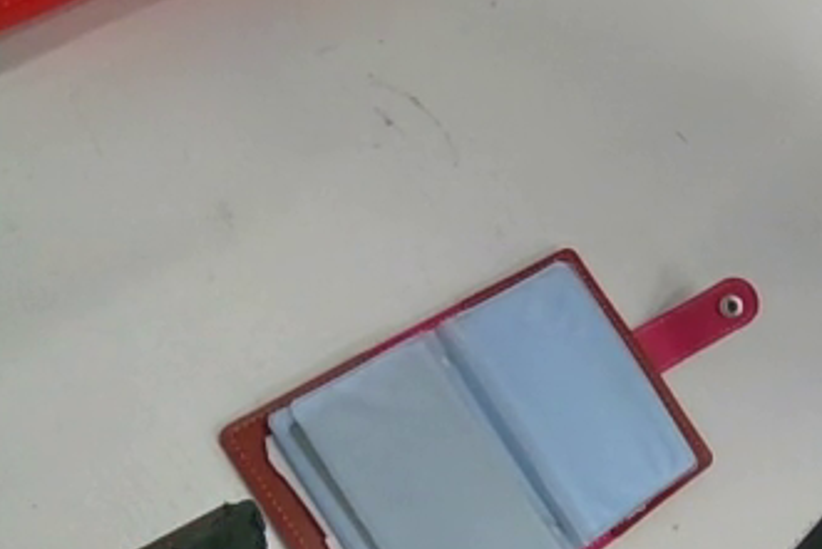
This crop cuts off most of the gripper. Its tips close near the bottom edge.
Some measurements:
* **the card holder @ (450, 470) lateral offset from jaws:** left 3.5 cm
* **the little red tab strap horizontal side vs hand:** right
